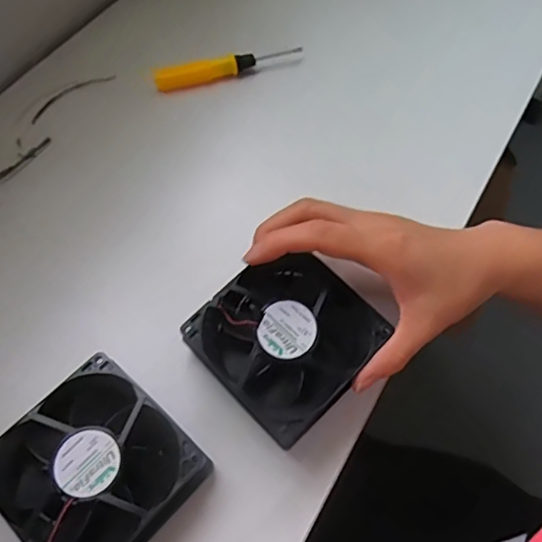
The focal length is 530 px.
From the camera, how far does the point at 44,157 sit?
0.430 metres

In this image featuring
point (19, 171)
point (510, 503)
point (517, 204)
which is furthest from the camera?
point (517, 204)

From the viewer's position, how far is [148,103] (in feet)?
1.515

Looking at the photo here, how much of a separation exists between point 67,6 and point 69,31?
3.1cm

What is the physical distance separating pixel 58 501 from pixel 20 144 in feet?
0.939

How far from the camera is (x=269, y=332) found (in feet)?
1.028

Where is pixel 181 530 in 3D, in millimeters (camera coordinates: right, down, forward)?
(-51, 149, 305)

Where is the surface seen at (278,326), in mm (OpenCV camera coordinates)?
(4, 33, 314)

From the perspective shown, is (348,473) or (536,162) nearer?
(348,473)

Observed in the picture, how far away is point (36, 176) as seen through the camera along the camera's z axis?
0.422 m

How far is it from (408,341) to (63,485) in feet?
0.668

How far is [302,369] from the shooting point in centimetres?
31.0

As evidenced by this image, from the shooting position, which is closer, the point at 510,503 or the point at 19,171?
the point at 19,171

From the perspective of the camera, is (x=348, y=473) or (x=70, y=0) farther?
(x=70, y=0)

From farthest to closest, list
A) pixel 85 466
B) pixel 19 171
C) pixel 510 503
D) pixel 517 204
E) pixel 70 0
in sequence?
pixel 517 204 > pixel 70 0 > pixel 510 503 > pixel 19 171 > pixel 85 466

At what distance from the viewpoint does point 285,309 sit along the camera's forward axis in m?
0.318

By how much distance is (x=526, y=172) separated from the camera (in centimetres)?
153.6

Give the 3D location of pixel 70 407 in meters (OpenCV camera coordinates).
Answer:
(-0.116, 0.079, 0.308)

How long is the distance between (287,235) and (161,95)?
0.774 ft

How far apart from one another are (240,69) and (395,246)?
10.23 inches

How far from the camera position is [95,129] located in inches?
17.58

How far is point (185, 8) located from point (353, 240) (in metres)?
0.492

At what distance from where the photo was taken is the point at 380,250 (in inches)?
11.72
